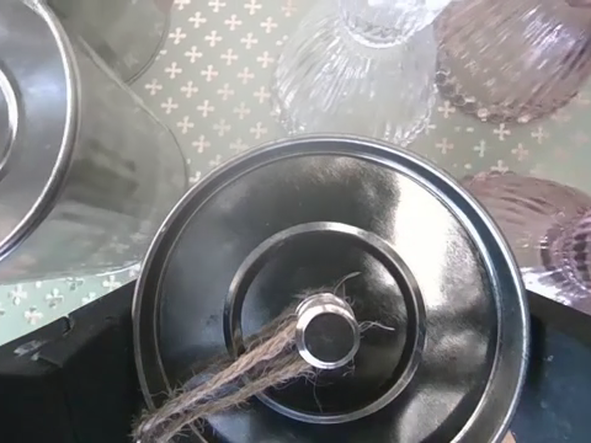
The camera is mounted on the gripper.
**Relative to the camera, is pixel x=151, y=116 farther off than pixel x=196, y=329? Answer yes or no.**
Yes.

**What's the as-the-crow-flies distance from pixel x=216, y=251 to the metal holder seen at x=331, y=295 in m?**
The Euclidean distance from pixel x=216, y=251 to the metal holder seen at x=331, y=295 measures 0.025 m.

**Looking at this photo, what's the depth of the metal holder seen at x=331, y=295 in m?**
Measured from the camera, the metal holder seen at x=331, y=295 is 0.079 m away.

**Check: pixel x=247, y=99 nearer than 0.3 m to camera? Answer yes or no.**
Yes.

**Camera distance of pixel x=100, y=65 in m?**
The z-distance from the camera to pixel x=100, y=65 is 0.102 m.

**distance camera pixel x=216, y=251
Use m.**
The image puts pixel x=216, y=251 at a depth of 0.082 m.

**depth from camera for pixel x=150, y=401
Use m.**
Pixel x=150, y=401 is at a depth of 0.076 m.

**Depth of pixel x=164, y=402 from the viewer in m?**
The depth of pixel x=164, y=402 is 0.077 m.

